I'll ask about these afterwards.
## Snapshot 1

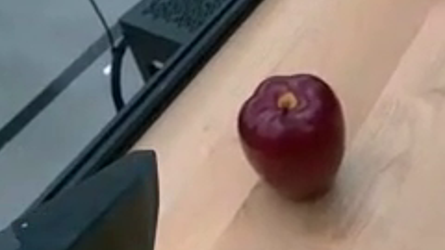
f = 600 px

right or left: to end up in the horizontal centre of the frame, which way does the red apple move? left
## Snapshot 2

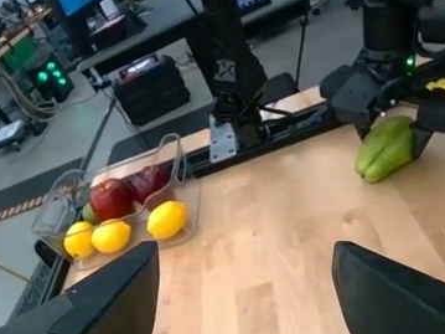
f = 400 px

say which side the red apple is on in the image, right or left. left
